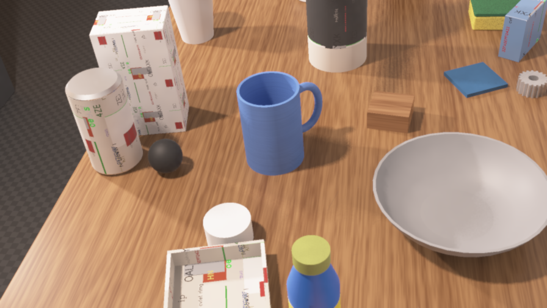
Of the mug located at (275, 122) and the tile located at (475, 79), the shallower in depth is the mug.
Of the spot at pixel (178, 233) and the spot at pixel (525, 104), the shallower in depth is the spot at pixel (178, 233).
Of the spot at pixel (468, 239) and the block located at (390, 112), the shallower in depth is the spot at pixel (468, 239).
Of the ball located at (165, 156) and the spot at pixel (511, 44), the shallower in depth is the ball located at (165, 156).
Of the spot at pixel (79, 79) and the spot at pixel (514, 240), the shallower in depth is the spot at pixel (514, 240).
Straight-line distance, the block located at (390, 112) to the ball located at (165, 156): 288 millimeters.
